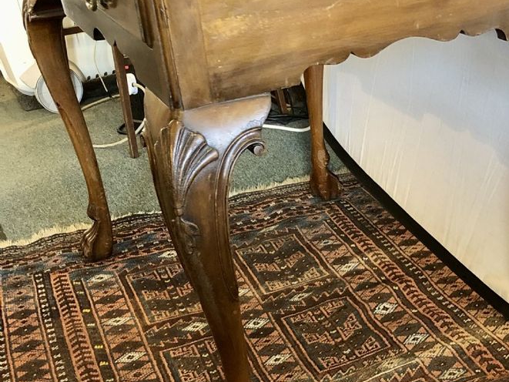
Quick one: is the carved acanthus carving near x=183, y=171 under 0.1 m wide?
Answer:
Yes.
